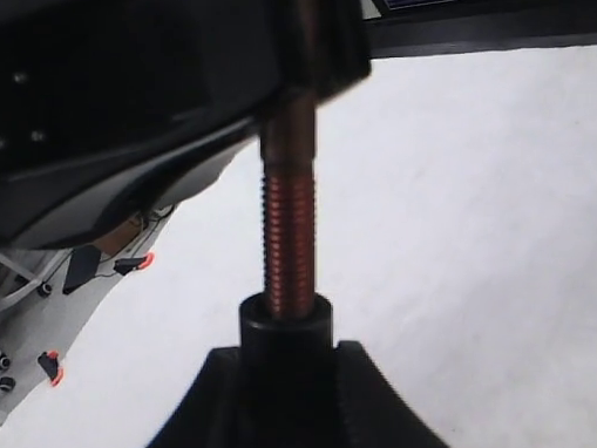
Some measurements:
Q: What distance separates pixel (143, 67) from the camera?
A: Depth: 0.099 m.
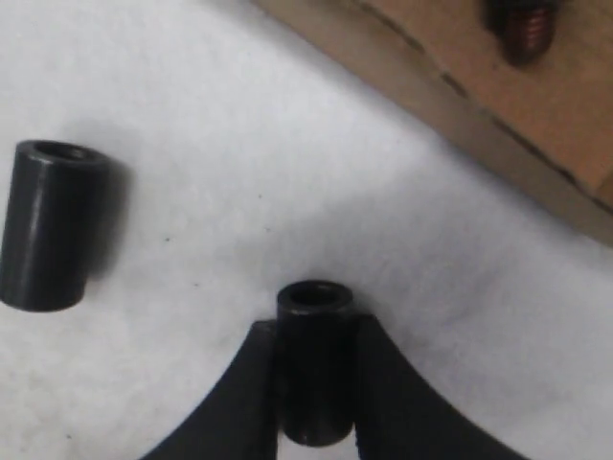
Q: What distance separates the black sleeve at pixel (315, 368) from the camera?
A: Depth: 0.101 m.
